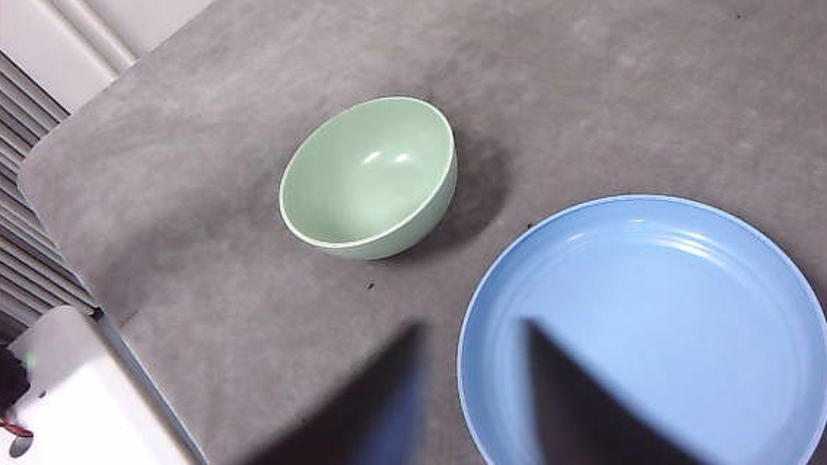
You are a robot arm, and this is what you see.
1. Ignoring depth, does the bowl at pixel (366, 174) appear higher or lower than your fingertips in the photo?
higher
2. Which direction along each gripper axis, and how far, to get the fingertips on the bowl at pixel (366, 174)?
left: 8.3 centimeters, then down: 11.2 centimeters, then forward: 39.1 centimeters
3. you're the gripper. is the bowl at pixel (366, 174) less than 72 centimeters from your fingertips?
yes
